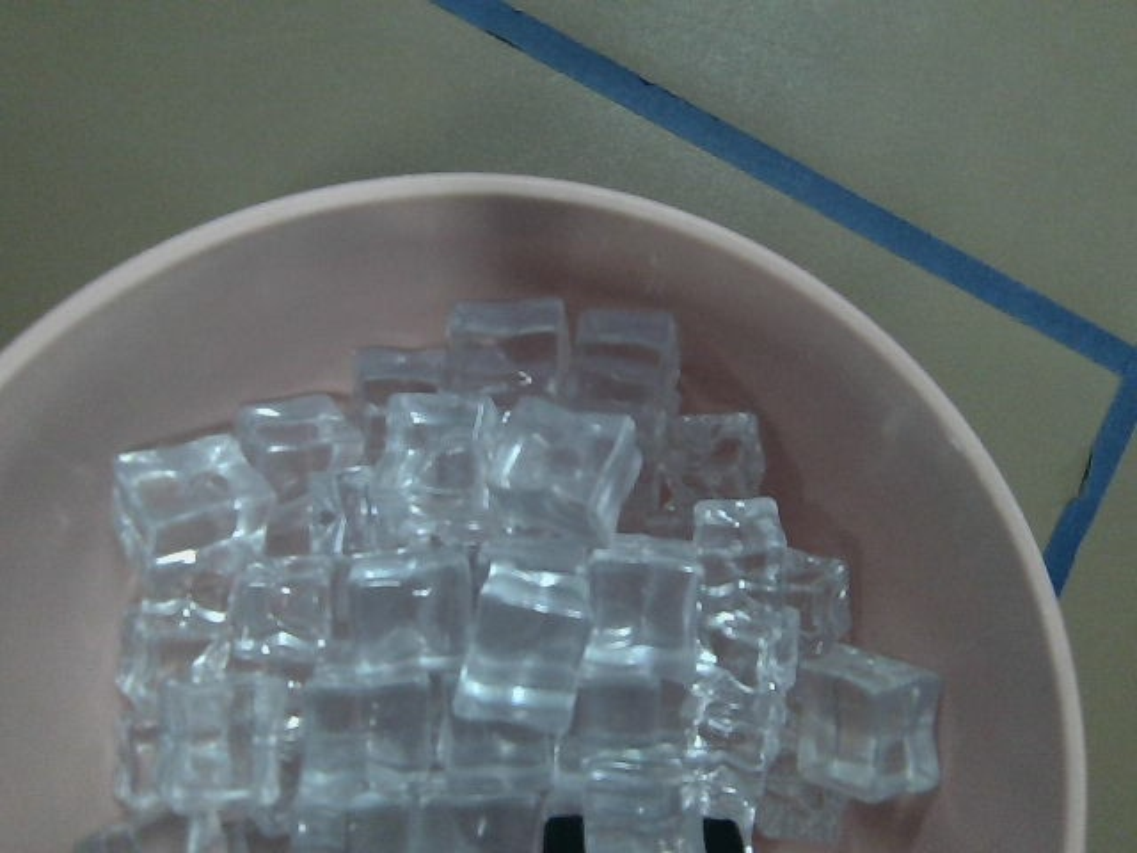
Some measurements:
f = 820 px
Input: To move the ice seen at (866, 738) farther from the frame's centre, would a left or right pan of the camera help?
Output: left
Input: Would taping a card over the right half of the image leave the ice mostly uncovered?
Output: no
